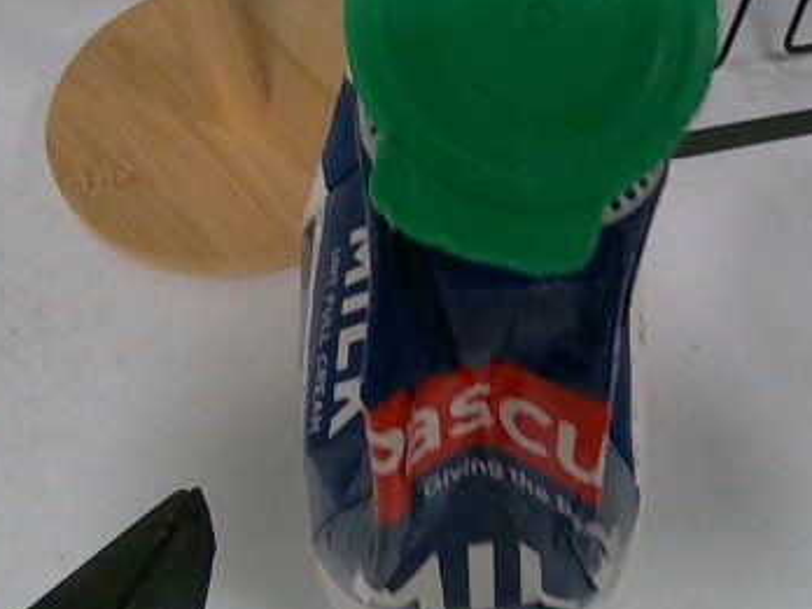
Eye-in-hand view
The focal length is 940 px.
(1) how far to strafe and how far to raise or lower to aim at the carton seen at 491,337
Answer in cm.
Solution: 1 to the left / 2 up
